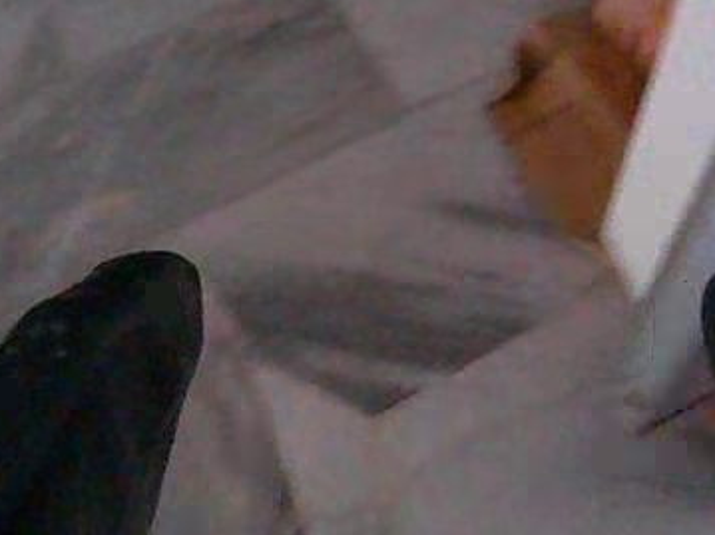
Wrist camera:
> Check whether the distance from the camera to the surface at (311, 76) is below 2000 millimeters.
Yes
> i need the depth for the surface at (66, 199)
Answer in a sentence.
From where the picture was taken, the surface at (66, 199) is about 973 millimeters away.
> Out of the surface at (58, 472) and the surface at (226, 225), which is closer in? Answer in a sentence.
Between the surface at (58, 472) and the surface at (226, 225), the one that comes first in depth is the surface at (58, 472).
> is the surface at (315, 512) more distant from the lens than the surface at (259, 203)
No
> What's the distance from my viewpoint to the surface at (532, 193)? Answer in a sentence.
The photo places the surface at (532, 193) at a depth of 898 millimeters.
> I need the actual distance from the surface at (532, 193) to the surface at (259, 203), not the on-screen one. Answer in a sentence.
The distance separating the surface at (532, 193) and the surface at (259, 203) is roughly 309 millimeters.
